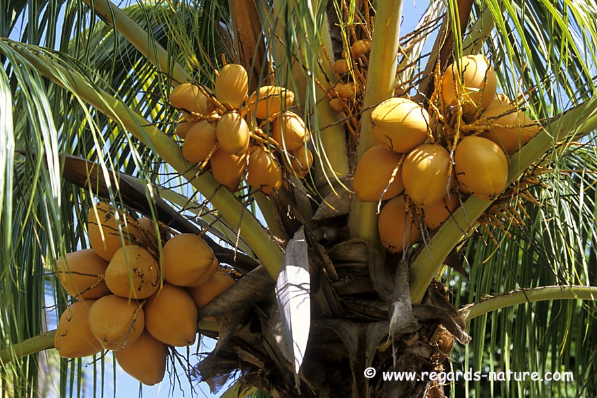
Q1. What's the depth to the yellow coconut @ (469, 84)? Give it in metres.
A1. 3.311

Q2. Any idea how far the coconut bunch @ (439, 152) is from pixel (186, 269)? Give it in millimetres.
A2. 840

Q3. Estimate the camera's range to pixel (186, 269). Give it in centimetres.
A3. 337.0

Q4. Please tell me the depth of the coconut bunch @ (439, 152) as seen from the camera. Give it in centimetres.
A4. 316.5

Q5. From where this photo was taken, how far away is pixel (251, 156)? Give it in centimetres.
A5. 335.4

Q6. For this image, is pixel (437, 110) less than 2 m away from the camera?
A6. no

